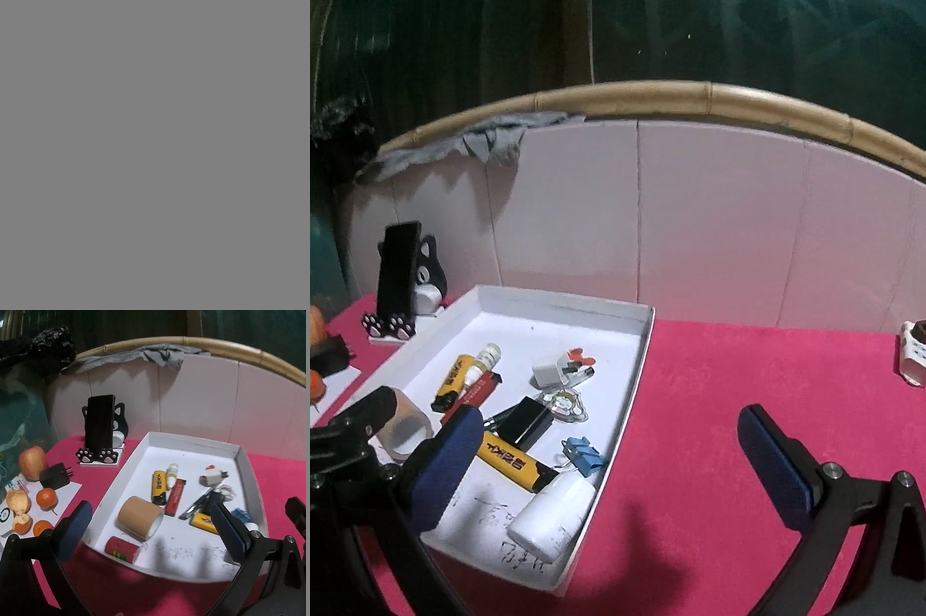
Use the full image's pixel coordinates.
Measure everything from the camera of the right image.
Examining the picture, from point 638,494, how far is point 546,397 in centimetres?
11.8

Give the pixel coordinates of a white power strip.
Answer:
(914, 353)

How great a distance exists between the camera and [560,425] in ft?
0.824

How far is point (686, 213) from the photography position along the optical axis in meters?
0.336

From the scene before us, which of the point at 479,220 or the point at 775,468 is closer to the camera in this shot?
the point at 775,468

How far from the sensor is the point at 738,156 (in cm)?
29.3

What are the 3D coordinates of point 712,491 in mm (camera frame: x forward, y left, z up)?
(192, -72, -138)

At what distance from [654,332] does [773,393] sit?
163 mm

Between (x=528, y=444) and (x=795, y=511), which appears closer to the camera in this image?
(x=795, y=511)

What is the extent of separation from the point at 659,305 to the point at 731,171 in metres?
0.193

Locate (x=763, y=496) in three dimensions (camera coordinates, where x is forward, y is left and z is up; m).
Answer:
(0.181, -0.113, -0.143)

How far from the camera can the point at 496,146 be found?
0.994 feet

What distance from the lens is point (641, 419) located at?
0.260 m

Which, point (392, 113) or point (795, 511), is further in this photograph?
point (392, 113)

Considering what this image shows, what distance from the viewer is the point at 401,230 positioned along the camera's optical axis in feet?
1.142

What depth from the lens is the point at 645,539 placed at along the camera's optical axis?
0.532ft

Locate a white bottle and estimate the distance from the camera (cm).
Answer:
(553, 517), 14.7 cm

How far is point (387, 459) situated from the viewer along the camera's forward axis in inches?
7.52

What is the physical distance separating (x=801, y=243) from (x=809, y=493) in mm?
346
